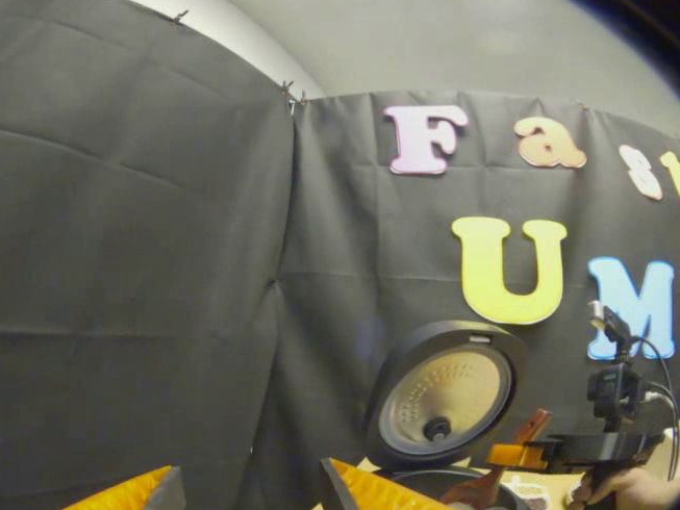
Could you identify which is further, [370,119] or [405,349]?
[370,119]

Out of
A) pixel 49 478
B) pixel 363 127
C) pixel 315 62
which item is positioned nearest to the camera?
pixel 49 478

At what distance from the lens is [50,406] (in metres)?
0.363

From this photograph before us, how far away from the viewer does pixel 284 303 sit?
104.9 centimetres

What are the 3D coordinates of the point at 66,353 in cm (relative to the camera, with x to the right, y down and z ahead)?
(-48.8, 19.2, 42.3)

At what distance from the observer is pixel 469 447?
0.456 metres

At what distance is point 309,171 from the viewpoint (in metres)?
1.209

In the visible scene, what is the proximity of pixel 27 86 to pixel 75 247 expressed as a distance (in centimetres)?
42.5

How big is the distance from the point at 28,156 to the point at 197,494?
3.360 ft

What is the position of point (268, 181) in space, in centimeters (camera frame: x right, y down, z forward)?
(-23.3, -29.0, 109.9)

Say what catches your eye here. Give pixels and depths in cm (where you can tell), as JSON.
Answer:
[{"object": "brown wooden spoon", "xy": [503, 468]}, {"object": "black round rice cooker", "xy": [446, 411], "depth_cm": 47.4}]

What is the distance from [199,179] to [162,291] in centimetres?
36.6

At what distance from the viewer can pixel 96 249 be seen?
0.520 meters

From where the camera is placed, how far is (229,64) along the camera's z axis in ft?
3.345

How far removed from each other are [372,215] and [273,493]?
3.789 feet

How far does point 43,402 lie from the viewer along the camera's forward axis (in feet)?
1.155

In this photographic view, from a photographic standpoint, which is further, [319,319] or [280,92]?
[280,92]

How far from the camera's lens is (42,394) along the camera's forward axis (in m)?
0.356
